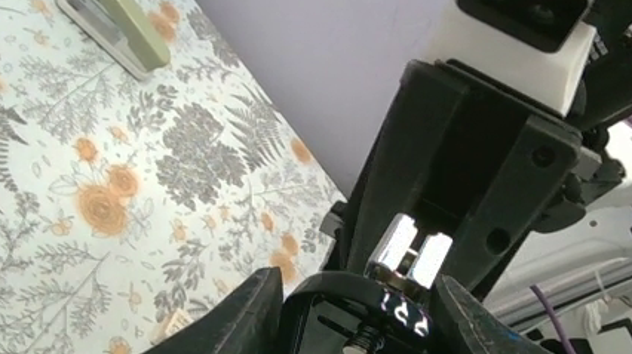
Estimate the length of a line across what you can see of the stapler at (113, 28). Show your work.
True span ≈ 5.3 cm
Opposite edges: (99, 43), (138, 4)
Span in pixels = √((138 - 99)² + (43 - 4)²) = 55 px
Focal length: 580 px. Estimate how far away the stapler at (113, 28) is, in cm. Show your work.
Distance = focal length · true span / span in pixels = 580 · 5.3 / 55 = 55.9 cm
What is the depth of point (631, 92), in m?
0.263
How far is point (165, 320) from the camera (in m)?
0.466
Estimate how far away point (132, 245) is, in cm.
47.5
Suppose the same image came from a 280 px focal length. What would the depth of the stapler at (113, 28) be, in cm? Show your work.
Distance = focal length · true span / span in pixels = 280 · 5.3 / 55 = 27.0 cm
